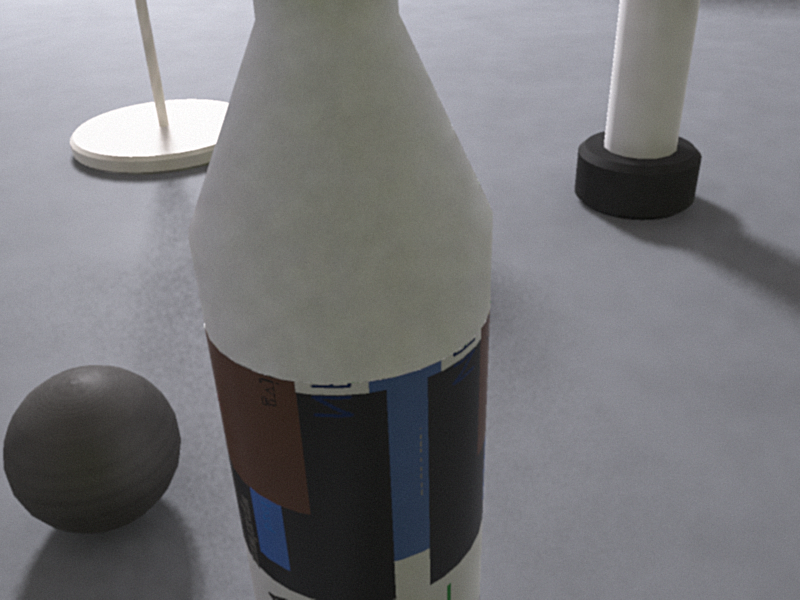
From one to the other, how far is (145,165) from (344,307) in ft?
1.516

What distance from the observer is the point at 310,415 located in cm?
15.0

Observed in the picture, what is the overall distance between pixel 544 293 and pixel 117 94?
1.693ft

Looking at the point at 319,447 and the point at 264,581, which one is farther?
the point at 264,581

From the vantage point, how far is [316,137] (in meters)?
0.133

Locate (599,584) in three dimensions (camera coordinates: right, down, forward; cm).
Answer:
(6.3, 9.1, 24.9)

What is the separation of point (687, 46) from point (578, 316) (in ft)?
0.575

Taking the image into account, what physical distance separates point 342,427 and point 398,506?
0.083 feet

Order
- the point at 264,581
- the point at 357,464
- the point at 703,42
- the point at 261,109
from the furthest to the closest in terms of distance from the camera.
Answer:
the point at 703,42 → the point at 264,581 → the point at 357,464 → the point at 261,109

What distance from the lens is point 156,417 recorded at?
260 millimetres

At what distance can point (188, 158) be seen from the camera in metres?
0.562

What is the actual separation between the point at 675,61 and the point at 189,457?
0.335 m

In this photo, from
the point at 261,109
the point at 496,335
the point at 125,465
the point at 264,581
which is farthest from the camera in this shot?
the point at 496,335

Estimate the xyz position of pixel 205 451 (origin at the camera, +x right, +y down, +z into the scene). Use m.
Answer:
(-0.077, 0.060, 0.308)

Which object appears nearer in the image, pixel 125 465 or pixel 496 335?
pixel 125 465

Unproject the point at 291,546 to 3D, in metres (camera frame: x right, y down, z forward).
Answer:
(-0.024, 0.055, 0.173)

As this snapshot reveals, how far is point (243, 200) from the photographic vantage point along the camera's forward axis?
0.456 feet

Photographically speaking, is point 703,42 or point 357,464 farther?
point 703,42

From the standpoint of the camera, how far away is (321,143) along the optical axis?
0.133 metres

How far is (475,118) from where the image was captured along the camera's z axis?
650mm

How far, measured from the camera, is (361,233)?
0.135 metres

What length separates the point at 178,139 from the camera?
1.914 feet

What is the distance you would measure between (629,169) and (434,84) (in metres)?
0.324
